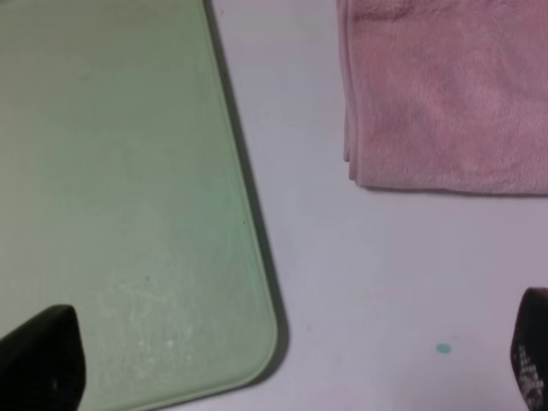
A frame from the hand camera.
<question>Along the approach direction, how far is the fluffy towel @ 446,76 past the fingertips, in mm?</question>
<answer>260 millimetres or so.</answer>
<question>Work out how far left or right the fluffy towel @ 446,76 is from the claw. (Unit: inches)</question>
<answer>4.4 inches to the right to line up with the fluffy towel @ 446,76.</answer>
